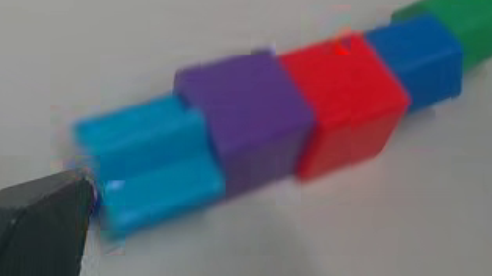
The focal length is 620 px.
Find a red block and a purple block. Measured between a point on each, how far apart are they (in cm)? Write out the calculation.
Red block: pixel (356, 99), depth ≈ 17.7 cm
Purple block: pixel (259, 118), depth ≈ 16.9 cm
Offset in the image plane ≈ 2.8 cm
Depth offset = 17.7 − 16.9 = 0.8 cm
Total distance = √(offset in the image plane² + depth offset²) = √(2.8² + 0.8²) = 2.9 cm
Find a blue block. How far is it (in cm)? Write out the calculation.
Pixel: (176, 188)
Opposite edges: (104, 214), (218, 170)
Size in pixels = √((218 − 104)² + (214 − 170)²) = 122 px
Physical size ≈ 3.2 cm
Distance = focal length × physical size ÷ size in pixels = 620 × 3.2 ÷ 122 = 16.3 cm
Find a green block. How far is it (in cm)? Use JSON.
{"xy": [472, 8], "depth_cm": 21.2}
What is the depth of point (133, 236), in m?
0.17
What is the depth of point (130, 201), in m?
0.16
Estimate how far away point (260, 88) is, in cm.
17.5
